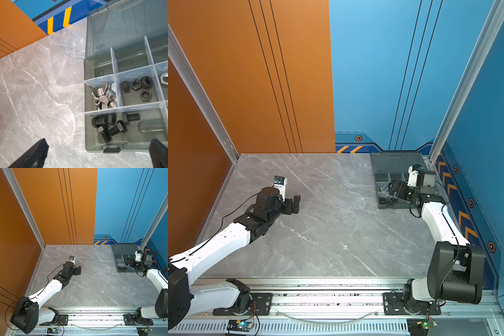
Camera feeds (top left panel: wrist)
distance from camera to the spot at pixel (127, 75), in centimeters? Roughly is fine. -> approx. 21 centimeters
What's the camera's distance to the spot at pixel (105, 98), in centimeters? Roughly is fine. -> approx. 23 centimeters
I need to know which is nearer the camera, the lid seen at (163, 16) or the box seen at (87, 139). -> the box
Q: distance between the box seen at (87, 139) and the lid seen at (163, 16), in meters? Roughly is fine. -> approx. 0.33 meters
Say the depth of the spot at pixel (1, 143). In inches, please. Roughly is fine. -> approx. 16 inches
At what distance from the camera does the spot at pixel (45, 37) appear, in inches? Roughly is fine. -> approx. 20 inches
